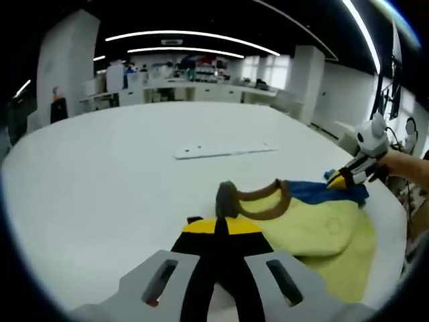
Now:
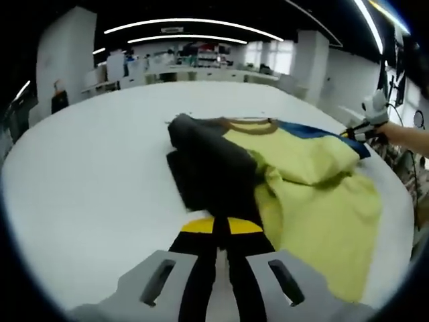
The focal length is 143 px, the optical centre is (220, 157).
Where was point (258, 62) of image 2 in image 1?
[254, 77]
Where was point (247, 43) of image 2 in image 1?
[244, 57]
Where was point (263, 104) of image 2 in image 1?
[263, 132]
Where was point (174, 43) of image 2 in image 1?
[173, 56]
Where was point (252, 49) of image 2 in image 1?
[249, 63]
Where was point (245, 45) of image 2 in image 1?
[242, 59]
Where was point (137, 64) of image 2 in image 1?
[136, 77]
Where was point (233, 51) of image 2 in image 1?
[230, 66]
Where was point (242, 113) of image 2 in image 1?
[246, 145]
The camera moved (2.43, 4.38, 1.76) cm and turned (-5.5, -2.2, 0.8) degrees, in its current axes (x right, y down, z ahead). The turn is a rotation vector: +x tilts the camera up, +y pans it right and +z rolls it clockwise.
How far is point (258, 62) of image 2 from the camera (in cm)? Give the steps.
Match in image 1: (254, 77)
Lens distortion: too large to triangulate
Estimated depth ≈ 503.9 cm
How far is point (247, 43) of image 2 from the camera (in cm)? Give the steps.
Match in image 1: (244, 57)
Lens distortion: too large to triangulate
Estimated depth ≈ 491.1 cm
